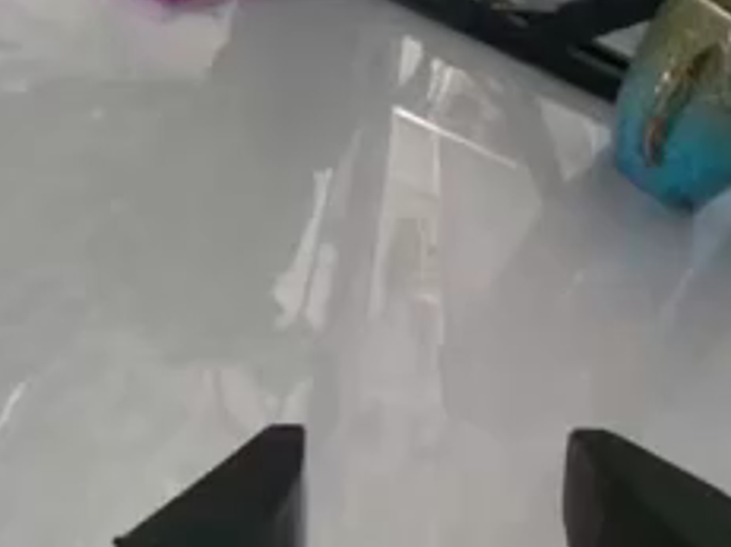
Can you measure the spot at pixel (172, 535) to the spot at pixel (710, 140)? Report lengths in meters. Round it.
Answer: 0.56 meters
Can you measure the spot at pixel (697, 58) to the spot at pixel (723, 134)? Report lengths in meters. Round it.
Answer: 0.05 meters
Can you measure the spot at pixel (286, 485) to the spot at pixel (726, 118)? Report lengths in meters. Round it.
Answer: 0.55 meters
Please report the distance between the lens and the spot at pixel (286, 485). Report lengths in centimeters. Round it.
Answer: 9 centimeters
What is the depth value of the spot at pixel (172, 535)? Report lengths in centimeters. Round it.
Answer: 8 centimeters
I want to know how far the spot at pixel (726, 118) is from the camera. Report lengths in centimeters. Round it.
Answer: 58 centimeters
